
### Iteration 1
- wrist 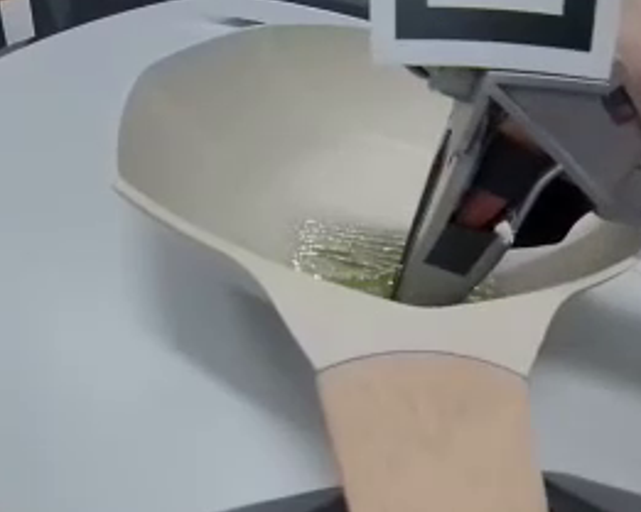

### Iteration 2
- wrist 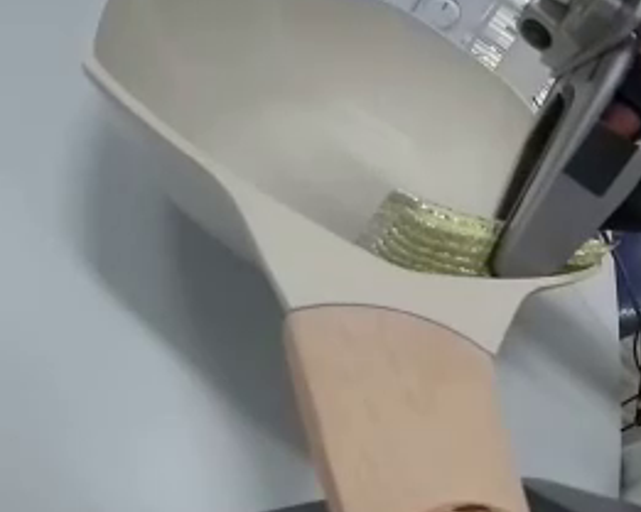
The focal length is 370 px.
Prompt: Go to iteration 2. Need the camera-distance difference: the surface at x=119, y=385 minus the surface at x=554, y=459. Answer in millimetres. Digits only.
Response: -23

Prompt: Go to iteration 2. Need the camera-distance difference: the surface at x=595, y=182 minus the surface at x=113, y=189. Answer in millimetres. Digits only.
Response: -97


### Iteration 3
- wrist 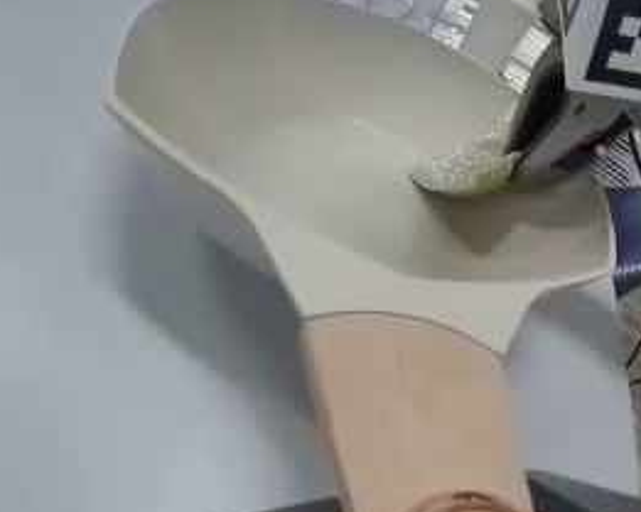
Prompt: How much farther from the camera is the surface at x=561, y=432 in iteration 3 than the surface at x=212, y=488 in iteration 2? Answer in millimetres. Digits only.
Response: 44

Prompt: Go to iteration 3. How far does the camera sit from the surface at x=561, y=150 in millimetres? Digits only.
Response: 197

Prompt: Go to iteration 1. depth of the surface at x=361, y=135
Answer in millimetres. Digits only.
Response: 318

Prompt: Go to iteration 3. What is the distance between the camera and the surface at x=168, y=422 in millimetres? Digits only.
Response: 145

